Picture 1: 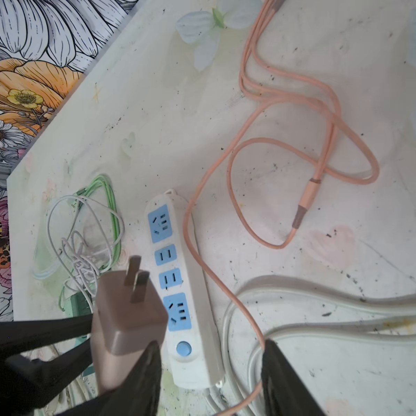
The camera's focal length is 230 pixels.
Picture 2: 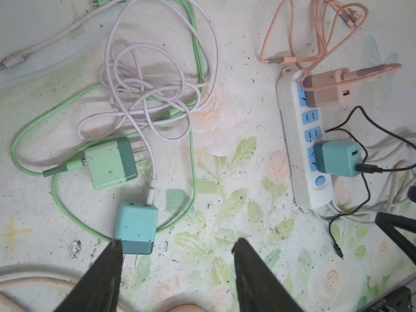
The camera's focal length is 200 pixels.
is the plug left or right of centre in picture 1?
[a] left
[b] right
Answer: a
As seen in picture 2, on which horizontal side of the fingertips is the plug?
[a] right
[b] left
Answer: a
